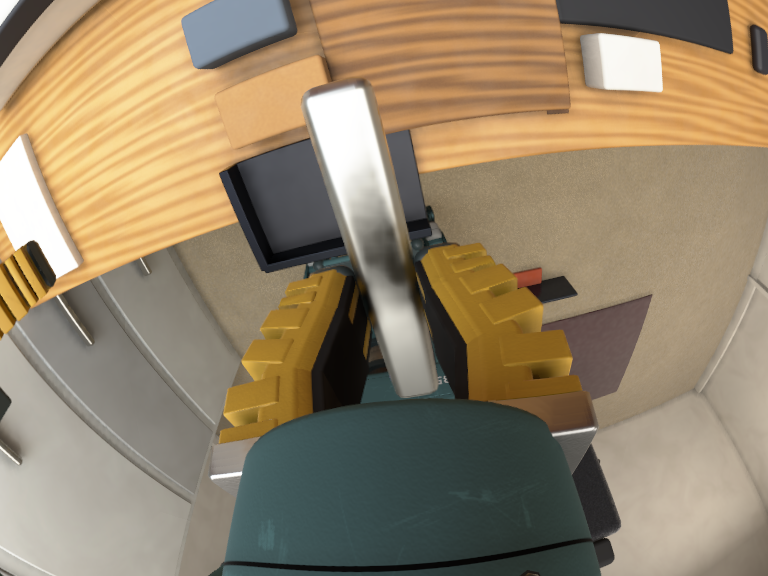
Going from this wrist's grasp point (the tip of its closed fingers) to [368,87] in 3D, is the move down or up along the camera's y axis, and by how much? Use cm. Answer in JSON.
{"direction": "up", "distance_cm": 6.3}

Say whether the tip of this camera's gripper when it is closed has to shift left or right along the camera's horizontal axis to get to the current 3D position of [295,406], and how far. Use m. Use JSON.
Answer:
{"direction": "left", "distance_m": 0.023}

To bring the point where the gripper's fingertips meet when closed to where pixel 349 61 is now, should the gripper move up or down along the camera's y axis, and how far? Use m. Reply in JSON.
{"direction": "up", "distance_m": 0.277}

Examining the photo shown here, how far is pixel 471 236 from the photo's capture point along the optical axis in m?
1.367

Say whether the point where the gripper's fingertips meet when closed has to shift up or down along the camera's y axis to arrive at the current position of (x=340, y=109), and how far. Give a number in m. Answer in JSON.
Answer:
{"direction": "up", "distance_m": 0.057}

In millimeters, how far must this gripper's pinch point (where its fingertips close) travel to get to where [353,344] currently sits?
22

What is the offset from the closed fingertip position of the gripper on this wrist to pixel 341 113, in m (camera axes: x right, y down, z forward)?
(-0.015, -0.056, -0.035)

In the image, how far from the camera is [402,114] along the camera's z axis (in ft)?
1.213

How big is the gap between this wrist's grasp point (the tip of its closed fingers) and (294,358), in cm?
4.5

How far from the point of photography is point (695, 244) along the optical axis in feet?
4.523

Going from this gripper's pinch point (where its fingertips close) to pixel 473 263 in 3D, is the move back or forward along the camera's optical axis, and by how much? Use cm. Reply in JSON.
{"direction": "back", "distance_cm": 1.9}

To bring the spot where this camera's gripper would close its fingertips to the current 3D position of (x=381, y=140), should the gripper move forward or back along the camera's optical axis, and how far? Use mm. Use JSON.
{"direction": "back", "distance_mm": 28}

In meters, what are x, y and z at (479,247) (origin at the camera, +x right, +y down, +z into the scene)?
(0.032, -0.013, 0.106)

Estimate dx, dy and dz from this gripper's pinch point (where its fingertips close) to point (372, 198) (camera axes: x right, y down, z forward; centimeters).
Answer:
(-0.7, -3.5, -2.0)

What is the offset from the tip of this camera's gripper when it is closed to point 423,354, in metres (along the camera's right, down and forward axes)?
(0.014, 0.021, 0.020)

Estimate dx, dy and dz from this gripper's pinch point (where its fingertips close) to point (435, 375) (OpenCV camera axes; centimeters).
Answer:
(2.1, 3.3, 3.1)

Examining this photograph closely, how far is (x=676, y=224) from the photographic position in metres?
1.311

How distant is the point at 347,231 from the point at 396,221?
1.6 cm

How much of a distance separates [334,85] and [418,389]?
5.12 inches

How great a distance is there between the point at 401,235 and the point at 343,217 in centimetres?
2.0
